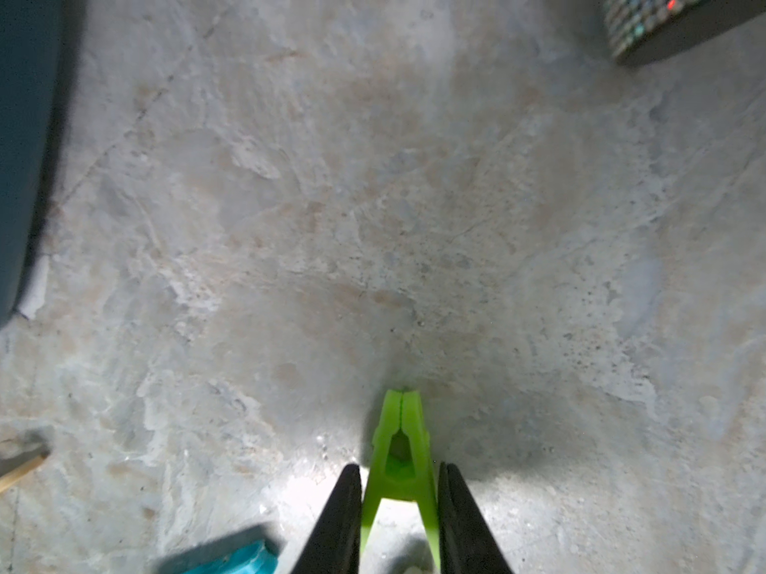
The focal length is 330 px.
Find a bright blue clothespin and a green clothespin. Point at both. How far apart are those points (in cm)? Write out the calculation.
Bright blue clothespin: at (248, 567), depth: about 10.3 cm
Green clothespin: at (400, 472), depth: about 9.5 cm
Difference in the image plane: about 5.6 cm
Depth difference = 10.3 - 9.5 = 0.8 cm
Distance = sqrt(difference in the image plane^2 + depth difference^2) = sqrt(5.6^2 + 0.8^2) = 5.7 cm
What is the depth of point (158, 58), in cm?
9.1
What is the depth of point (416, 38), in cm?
8.5
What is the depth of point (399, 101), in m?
0.09
